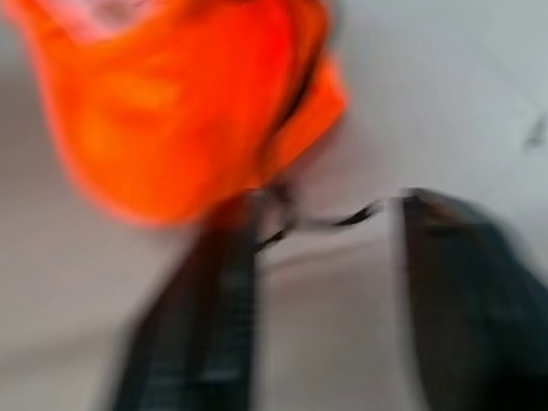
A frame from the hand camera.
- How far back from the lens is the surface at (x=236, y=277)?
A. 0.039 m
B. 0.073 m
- B.
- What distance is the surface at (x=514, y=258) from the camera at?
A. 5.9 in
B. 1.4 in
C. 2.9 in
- C.
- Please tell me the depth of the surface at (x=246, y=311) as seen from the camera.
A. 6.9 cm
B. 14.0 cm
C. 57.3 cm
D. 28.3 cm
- A.
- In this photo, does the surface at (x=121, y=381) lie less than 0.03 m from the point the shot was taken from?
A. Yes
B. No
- B.
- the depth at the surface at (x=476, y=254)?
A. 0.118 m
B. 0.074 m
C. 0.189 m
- B.
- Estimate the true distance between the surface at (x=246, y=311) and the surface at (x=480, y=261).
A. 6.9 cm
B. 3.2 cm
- B.
